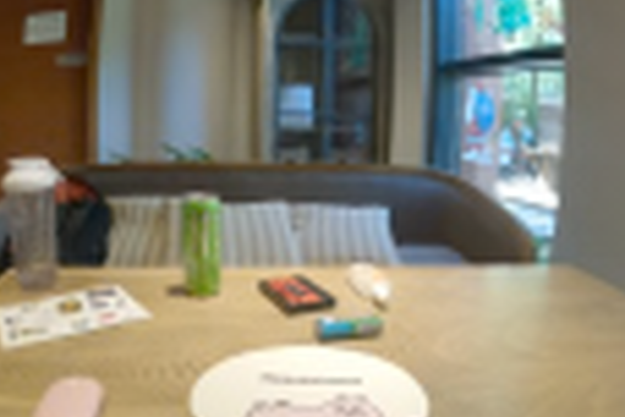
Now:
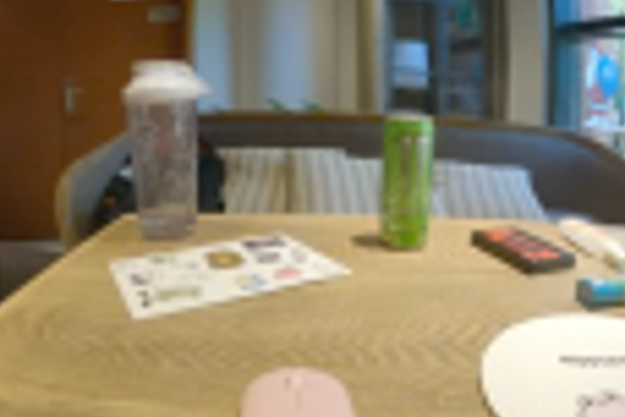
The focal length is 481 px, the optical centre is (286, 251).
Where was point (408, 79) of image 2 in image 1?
[293, 121]
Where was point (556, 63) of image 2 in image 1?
[437, 100]
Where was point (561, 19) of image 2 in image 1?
[445, 57]
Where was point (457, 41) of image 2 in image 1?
[346, 81]
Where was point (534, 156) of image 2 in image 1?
[395, 194]
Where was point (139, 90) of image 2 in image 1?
[13, 181]
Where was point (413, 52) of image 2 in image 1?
[300, 94]
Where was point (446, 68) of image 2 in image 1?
[331, 109]
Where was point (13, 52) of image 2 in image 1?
out of view
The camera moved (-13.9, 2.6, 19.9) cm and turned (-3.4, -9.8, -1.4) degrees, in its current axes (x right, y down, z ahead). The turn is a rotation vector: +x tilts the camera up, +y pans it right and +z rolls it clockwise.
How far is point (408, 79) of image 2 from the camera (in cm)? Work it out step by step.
Same point in image 1: (293, 121)
Lens distortion: too large to triangulate
Estimated depth: about 251.5 cm
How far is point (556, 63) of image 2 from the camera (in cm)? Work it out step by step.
Same point in image 1: (437, 100)
Lens distortion: too large to triangulate
Estimated depth: about 214.1 cm
